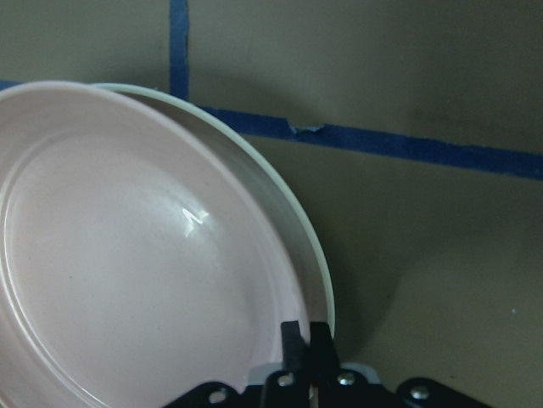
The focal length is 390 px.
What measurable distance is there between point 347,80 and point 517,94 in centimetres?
6.4

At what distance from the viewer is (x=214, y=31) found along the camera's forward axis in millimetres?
173

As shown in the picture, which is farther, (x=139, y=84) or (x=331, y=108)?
(x=139, y=84)

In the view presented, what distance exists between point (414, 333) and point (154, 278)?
13.5cm

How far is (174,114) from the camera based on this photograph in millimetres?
176

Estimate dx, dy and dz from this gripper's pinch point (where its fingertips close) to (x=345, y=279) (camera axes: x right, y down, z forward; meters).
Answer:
(0.023, -0.021, 0.033)

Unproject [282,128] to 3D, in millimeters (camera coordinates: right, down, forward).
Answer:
(4, -35, 178)

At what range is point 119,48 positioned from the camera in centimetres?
18.9

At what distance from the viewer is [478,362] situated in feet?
0.615

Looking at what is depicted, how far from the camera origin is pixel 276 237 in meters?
0.177

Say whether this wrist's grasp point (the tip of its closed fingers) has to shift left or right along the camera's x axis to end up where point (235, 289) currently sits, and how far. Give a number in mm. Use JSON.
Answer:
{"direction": "left", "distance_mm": 31}

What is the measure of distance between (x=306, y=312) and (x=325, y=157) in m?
0.068

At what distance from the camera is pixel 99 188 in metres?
0.199

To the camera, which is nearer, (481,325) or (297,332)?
(297,332)

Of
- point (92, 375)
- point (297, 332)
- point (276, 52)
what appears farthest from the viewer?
point (92, 375)

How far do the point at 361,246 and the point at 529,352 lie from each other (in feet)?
0.294

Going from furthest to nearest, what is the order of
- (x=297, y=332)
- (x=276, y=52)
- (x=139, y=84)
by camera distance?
(x=139, y=84) → (x=276, y=52) → (x=297, y=332)

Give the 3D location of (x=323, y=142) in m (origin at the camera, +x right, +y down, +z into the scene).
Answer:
(0.022, -0.028, 0.175)

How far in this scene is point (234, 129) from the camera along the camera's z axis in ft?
0.606

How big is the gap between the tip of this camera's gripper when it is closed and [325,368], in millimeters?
39

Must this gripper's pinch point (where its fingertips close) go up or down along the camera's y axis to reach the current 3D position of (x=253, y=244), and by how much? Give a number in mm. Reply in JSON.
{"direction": "up", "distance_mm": 39}

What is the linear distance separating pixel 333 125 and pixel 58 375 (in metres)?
0.213

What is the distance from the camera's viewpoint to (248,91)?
0.177 meters

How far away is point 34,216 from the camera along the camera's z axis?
215 mm

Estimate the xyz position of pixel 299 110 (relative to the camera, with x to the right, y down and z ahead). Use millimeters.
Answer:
(12, -42, 173)

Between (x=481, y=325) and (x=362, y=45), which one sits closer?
(x=362, y=45)

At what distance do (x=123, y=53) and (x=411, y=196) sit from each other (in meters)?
0.150
